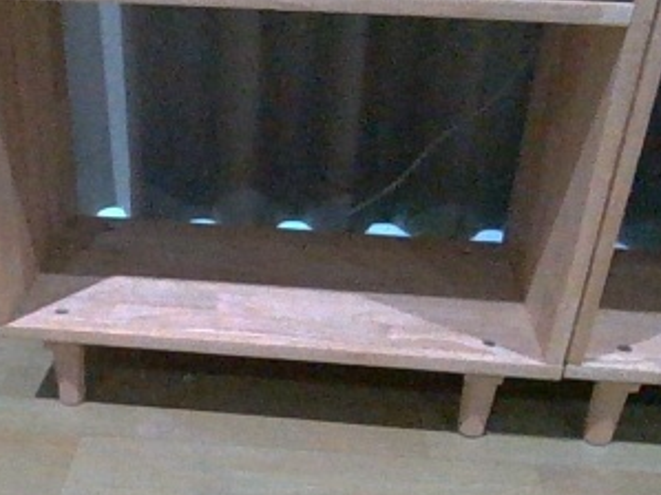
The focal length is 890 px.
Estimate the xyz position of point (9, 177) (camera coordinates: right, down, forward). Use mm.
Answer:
(-336, -74, 912)

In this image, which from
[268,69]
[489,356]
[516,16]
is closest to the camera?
[516,16]

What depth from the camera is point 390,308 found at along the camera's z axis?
3.368 ft

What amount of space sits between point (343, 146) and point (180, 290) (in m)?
0.296

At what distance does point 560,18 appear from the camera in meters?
0.773

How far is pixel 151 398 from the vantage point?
1.026 meters

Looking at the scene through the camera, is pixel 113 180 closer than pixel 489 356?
No

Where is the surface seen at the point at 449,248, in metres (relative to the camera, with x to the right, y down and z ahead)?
(0.152, 0.004, 1.174)

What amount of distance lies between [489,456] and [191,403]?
34.6cm

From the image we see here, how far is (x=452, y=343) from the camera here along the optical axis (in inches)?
37.99

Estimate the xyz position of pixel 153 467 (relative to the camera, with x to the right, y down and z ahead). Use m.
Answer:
(-0.189, 0.235, 0.916)

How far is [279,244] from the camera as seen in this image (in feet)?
3.797

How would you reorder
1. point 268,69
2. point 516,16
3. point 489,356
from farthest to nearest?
point 268,69
point 489,356
point 516,16

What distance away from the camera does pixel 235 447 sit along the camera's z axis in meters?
0.958

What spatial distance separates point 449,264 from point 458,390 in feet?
0.522

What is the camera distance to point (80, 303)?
981 mm

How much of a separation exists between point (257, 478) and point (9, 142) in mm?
437

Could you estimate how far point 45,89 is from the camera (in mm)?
1005

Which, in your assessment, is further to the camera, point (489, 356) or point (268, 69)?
point (268, 69)

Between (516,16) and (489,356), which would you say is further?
(489,356)

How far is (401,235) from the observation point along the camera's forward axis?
122.5 cm

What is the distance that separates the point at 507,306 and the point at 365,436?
225 millimetres

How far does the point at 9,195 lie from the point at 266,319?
306mm
